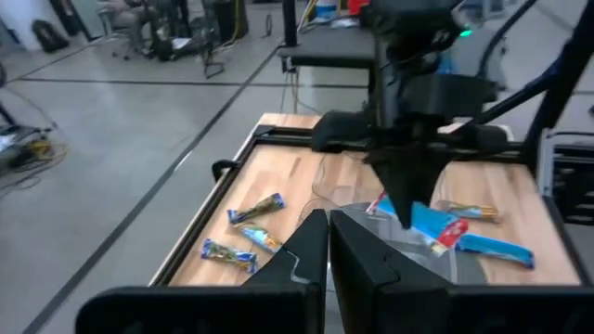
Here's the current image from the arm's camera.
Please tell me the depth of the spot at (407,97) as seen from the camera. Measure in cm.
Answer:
Roughly 26.4cm from the viewpoint.
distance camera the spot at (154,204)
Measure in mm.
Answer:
About 2015mm.
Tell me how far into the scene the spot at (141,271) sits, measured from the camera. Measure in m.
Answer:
Depth: 1.625m.
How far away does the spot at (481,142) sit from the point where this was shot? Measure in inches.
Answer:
The depth is 11.0in.
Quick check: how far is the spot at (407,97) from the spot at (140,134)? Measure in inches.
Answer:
They're about 115.3in apart.
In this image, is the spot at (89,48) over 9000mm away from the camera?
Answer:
Nope.
